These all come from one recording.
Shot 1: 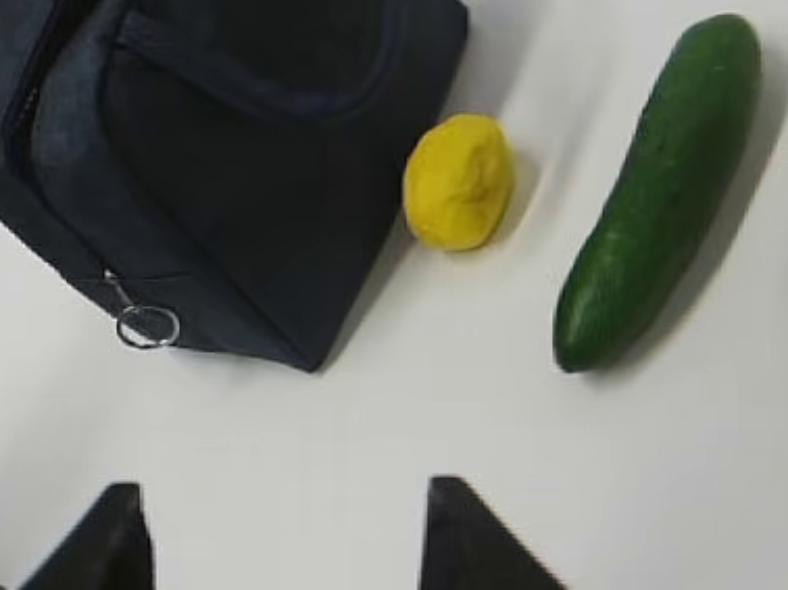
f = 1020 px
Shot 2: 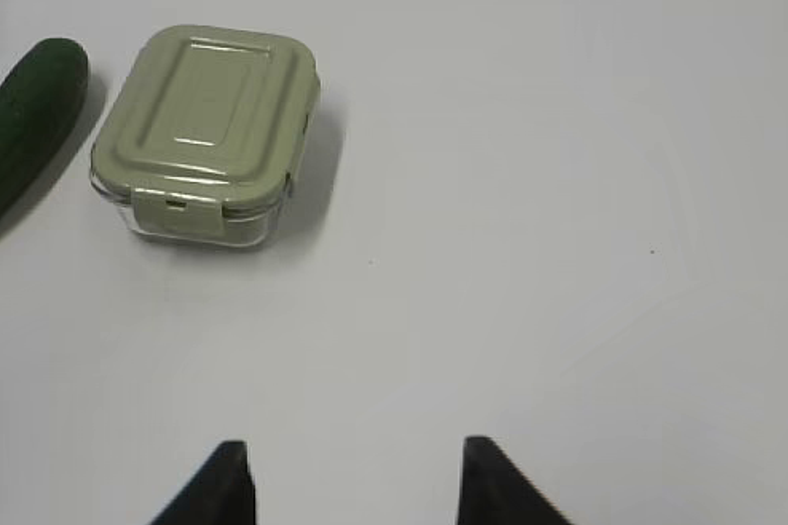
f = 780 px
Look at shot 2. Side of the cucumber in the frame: left.
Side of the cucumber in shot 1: right.
